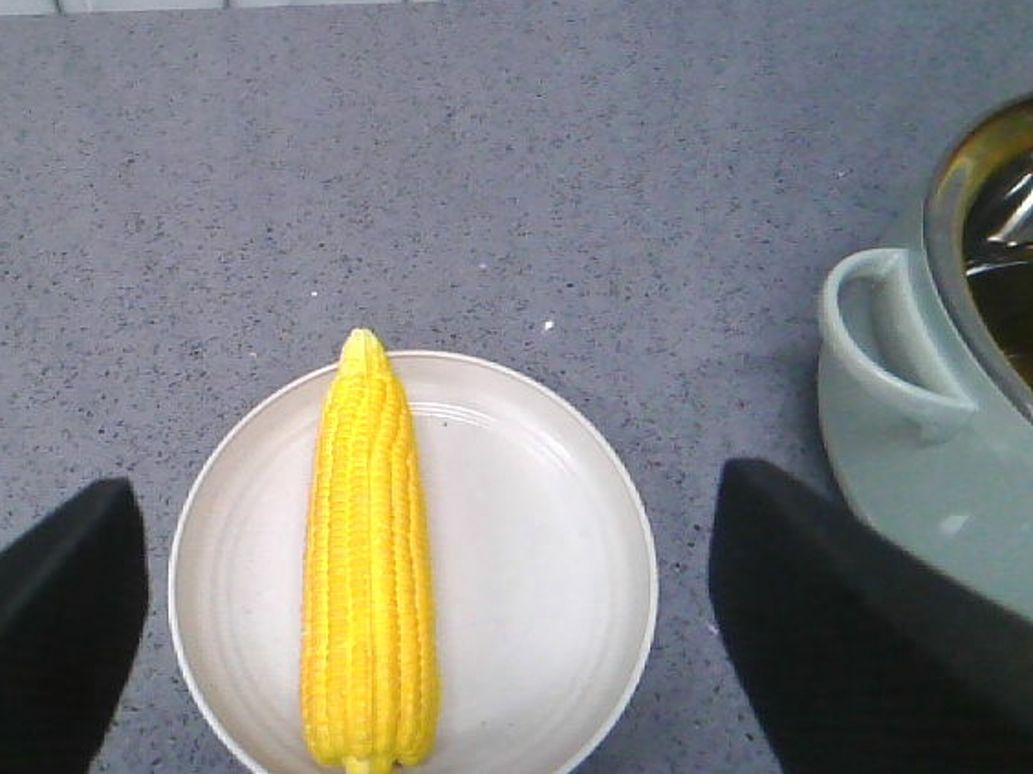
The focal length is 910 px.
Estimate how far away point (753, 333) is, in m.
0.47
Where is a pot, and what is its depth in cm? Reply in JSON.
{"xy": [925, 399], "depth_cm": 30.5}
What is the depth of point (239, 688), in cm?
35.1
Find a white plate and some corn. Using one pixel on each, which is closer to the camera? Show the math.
White plate: at (543, 546), depth ≈ 39.3 cm
Corn: at (367, 650), depth ≈ 32.3 cm
Compare the depths: 32.3 < 39.3
Answer: corn
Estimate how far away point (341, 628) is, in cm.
32.9
